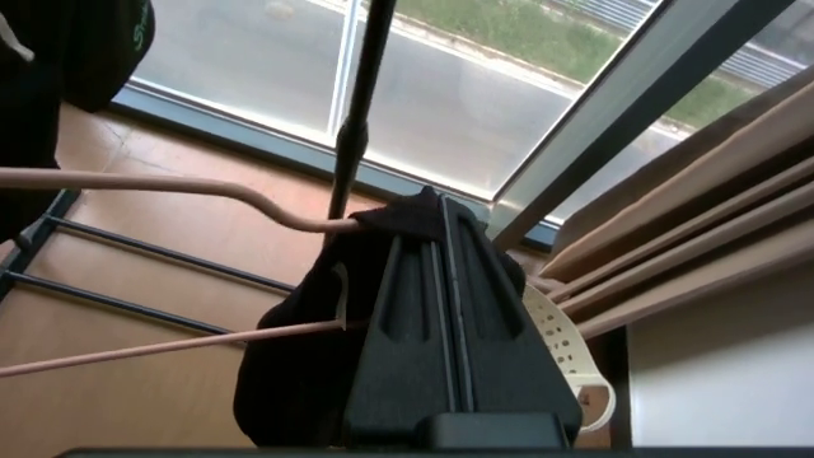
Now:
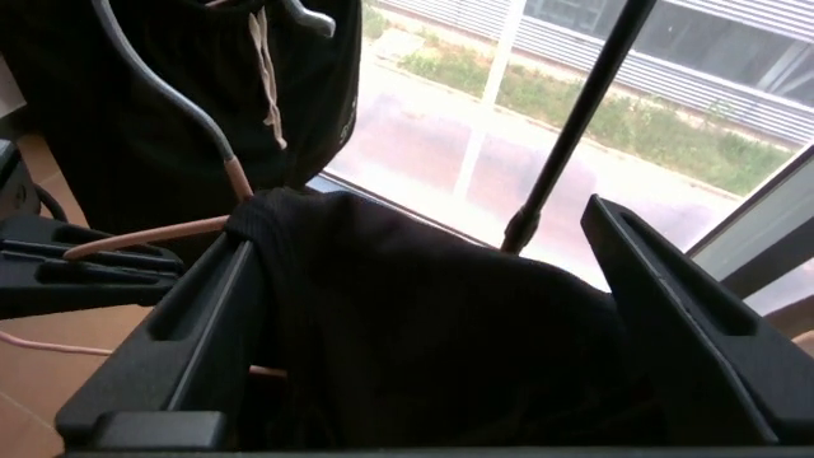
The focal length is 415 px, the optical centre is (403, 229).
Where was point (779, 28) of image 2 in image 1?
out of view
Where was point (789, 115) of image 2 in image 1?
[637, 4]
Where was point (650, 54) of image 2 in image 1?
out of view
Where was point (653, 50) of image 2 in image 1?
out of view
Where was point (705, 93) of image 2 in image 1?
out of view
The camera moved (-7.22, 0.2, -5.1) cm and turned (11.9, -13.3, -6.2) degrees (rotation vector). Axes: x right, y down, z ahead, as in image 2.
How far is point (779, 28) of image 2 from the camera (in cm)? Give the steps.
Match in image 1: out of view, so can't triangulate
Depth by eye ≈ 72.5 cm
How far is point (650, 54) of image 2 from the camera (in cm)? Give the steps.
Match in image 1: out of view, so can't triangulate
Depth by eye ≈ 83.4 cm
